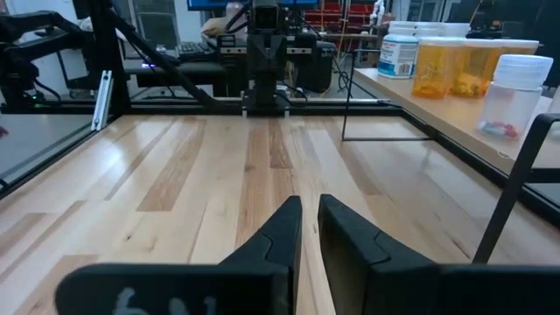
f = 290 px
Would nudging the camera rightward bring the bottle at pixel x=512, y=97 closer to the middle of the view?
1) no 2) yes
2) yes
From which side should air be blown at the white cap at pixel x=521, y=71 to move it toward the photo's middle, left or right?
1) left 2) right
2) right
